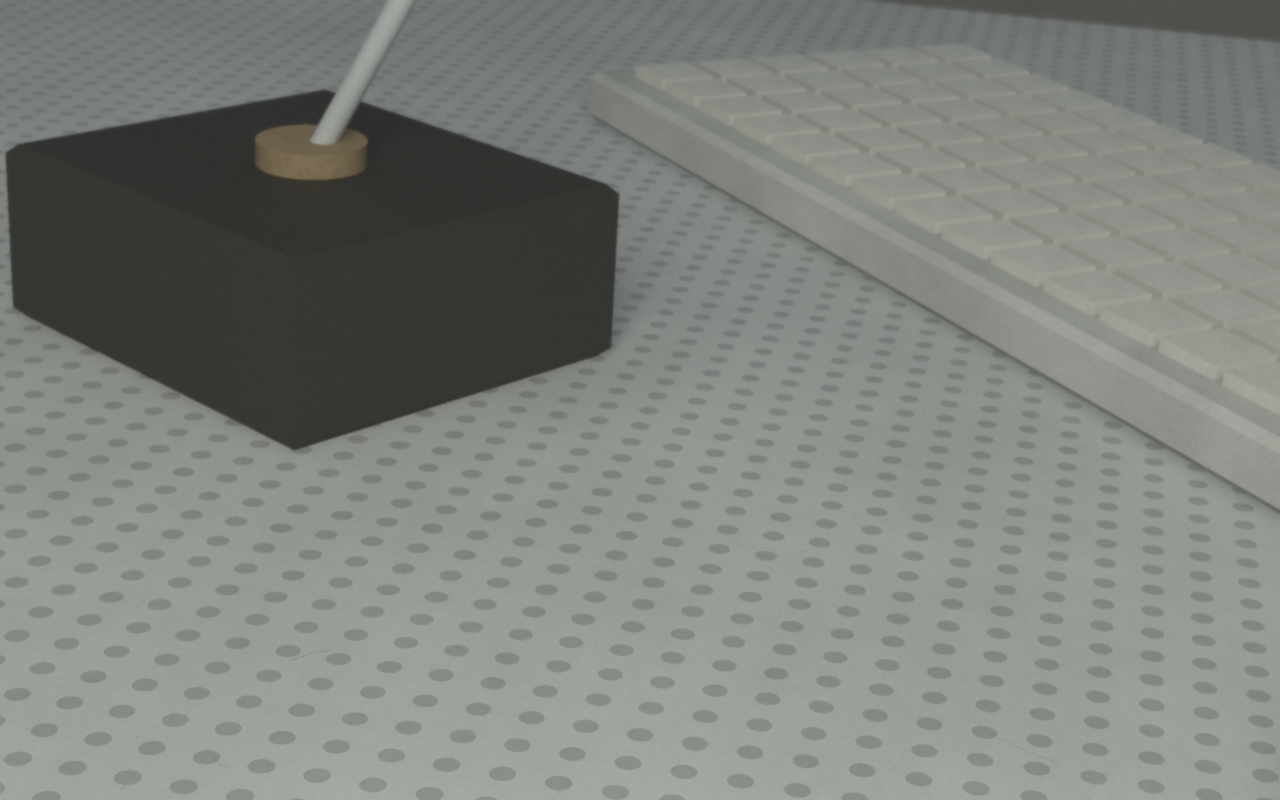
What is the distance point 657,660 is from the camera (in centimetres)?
35.2

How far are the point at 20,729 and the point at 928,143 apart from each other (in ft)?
1.07

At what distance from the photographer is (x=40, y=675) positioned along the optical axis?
1.104 ft

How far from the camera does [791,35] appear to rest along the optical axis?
2.494 feet

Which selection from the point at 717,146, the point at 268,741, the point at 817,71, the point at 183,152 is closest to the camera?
the point at 268,741

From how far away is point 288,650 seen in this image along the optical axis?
0.35 metres

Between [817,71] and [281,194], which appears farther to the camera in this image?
[817,71]

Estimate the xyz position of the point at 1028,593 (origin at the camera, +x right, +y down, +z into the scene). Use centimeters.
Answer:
(6.5, 3.2, 38.1)

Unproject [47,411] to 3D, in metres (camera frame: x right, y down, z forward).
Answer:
(-0.112, 0.002, 0.429)

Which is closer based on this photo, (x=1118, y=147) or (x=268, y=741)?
(x=268, y=741)

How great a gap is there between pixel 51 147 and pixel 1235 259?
0.26 meters

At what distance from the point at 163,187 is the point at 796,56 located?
0.27 m

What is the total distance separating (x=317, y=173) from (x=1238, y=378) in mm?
183

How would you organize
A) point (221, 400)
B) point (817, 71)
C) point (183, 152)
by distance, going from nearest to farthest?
1. point (221, 400)
2. point (183, 152)
3. point (817, 71)

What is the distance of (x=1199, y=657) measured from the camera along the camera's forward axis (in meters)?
0.36

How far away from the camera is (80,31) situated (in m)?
0.71

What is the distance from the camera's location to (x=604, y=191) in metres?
0.46

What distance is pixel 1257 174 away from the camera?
1.865ft

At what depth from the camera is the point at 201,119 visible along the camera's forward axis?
1.593 ft

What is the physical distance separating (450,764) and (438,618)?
4.4cm

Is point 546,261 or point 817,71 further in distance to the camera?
point 817,71

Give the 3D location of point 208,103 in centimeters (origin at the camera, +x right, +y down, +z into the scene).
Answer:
(-12.1, -8.3, 63.9)

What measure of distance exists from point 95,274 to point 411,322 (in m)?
0.07
